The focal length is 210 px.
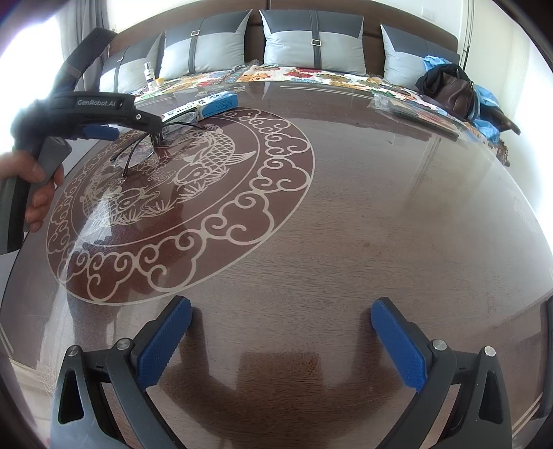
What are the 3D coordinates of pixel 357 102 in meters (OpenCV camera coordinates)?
(0.145, -0.253, 0.322)

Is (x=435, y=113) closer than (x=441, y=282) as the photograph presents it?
No

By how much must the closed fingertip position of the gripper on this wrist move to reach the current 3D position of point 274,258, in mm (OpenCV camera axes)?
(-5, -23, 3)

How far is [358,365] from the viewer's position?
0.09 meters

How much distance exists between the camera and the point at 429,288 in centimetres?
11.7

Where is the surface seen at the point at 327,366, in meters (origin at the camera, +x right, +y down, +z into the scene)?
(0.025, 0.067, 0.094)

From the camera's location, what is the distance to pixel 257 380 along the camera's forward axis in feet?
0.29

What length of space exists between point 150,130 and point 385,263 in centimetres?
22.9

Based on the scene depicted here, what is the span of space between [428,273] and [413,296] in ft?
0.08

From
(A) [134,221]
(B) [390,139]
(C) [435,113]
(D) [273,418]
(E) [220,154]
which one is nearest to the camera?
(D) [273,418]

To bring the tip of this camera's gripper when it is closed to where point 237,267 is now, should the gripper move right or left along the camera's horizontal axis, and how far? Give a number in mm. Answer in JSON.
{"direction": "left", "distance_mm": 27}

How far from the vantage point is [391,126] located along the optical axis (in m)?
0.26

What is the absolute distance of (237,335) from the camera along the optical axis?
104 millimetres

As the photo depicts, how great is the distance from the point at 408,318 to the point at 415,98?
42.58 inches

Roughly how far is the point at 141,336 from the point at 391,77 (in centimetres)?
138.2

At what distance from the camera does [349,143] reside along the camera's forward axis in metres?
0.22

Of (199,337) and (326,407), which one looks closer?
(326,407)

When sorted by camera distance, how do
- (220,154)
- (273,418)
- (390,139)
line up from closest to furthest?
(273,418) → (220,154) → (390,139)

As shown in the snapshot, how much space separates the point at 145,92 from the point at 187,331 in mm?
1279

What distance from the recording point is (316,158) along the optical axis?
197mm

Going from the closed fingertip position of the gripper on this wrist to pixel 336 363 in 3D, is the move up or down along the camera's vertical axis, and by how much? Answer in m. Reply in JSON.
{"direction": "down", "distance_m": 0.030}

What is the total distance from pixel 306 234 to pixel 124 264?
0.14 m

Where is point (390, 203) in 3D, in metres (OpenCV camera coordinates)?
(0.093, -0.028, 0.162)

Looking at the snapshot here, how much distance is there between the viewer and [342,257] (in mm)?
132

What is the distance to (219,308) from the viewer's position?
113 millimetres

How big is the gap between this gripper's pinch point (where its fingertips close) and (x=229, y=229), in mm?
57

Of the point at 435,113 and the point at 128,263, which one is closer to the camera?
the point at 128,263
